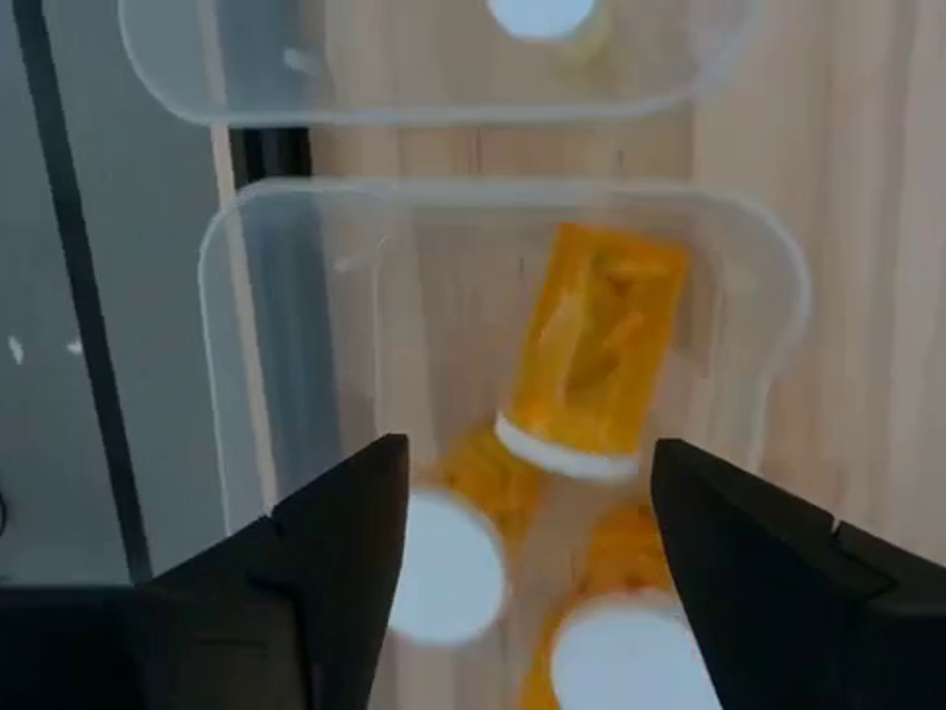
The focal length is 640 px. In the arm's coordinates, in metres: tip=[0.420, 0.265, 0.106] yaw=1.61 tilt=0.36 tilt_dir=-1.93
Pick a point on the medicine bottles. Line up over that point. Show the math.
Medicine bottles: at (598, 352)
Where the gripper would land: (601, 390)
Offset right in the picture ≈ -0.002 m
Offset up in the picture ≈ 0.009 m
Picture right, in the arm's axes = (cos(yaw), sin(yaw)) = (cos(1.61), sin(1.61)) = (-0.039, 0.999)
Picture up, in the arm's axes = (-sin(yaw), cos(yaw)) = (-0.999, -0.039)
Move = offset right × picture right + offset up × picture up = -0.002 × (-0.039, 0.999) + 0.009 × (-0.999, -0.039) = (-0.009, -0.002) m
New position = tip + move = (0.420, 0.265) + (-0.009, -0.002) = (0.411, 0.263) m
Distance to move = √((-0.009)² + (-0.002)²) = 0.009 m
Lined up already (within 0.02 m)? 0.009 < 0.02, so yes
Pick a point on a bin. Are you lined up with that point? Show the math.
Bin: at (235, 355)
Where the gripper would land: (601, 390)
Offset right in the picture ≈ -0.142 m
Offset up in the picture ≈ -0.006 m, after correcting for the viewing angle (in raw pixels, the point is above the landing spot)
Picture right, in the arm's axes = (cos(yaw), sin(yaw)) = (cos(1.61), sin(1.61)) = (-0.039, 0.999)
Picture up, in the arm's axes = (-sin(yaw), cos(yaw)) = (-0.999, -0.039)
Move = offset right × picture right + offset up × picture up = -0.142 × (-0.039, 0.999) + (-0.006) × (-0.999, -0.039) = (0.012, -0.142) m
New position = tip + move = (0.420, 0.265) + (0.012, -0.142) = (0.432, 0.123) m
Distance to move = √(0.012² + (-0.142)²) = 0.143 m
Lined up (within 0.02 m)? 0.143 ≥ 0.02, so no
